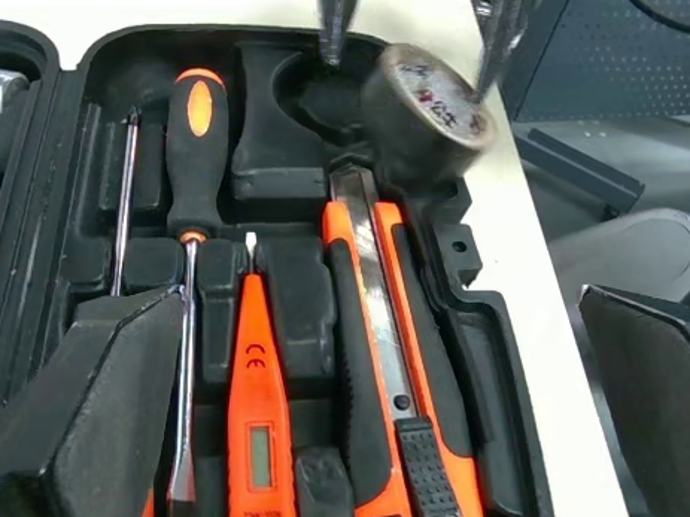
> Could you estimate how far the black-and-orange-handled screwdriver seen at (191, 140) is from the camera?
Close to 0.216 meters.
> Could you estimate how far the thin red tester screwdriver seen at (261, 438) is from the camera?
Close to 0.162 meters.
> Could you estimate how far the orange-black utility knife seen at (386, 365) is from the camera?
Close to 0.187 meters.
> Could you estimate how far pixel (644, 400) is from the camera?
Close to 0.084 meters.
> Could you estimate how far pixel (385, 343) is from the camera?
Close to 0.192 meters.
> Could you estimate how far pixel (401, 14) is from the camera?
Close to 0.323 meters.
